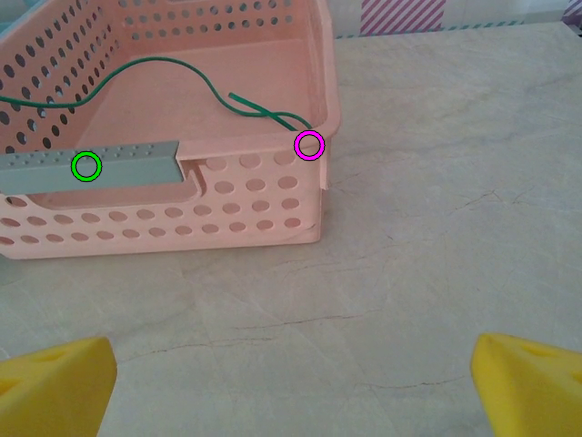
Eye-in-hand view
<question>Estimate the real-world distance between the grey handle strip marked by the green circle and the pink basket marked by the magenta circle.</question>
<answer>87mm</answer>
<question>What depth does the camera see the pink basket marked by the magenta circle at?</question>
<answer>136mm</answer>
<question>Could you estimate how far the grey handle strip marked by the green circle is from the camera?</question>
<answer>139mm</answer>
